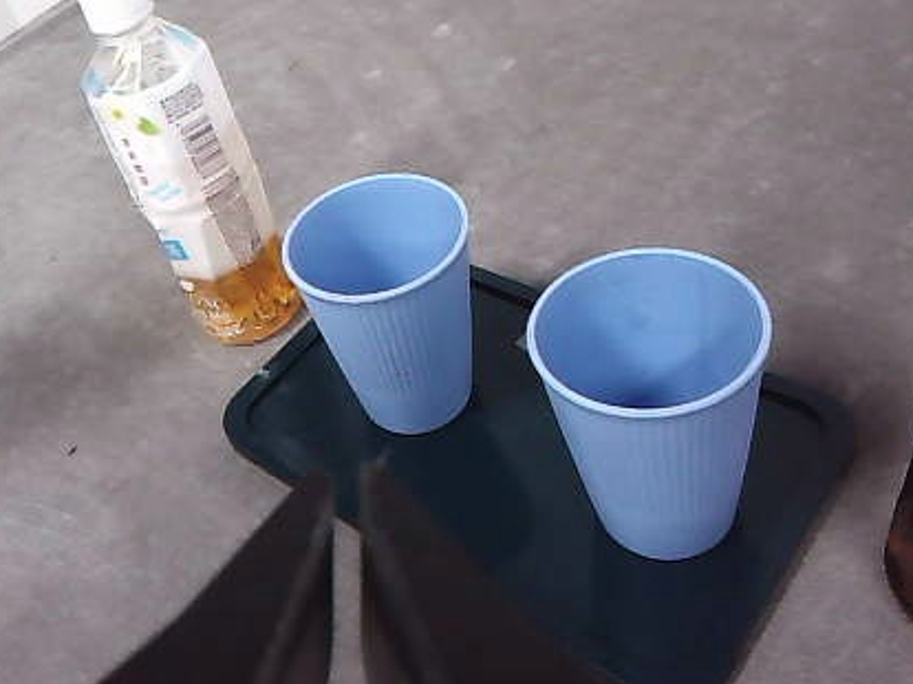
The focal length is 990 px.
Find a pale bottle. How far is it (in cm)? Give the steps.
Pixel: (186, 166)
Edges: (124, 184), (241, 131)
Apparent size = sqrt((241 - 124)^2 + (184 - 131)^2) = 128 px
True size ≈ 6.2 cm
Distance = focal length * true size / apparent size = 990 * 6.2 / 128 = 48.0 cm
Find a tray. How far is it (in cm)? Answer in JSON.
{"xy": [744, 616], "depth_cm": 37.8}
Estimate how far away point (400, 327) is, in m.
0.424
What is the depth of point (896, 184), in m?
0.523
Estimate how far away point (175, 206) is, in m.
0.483
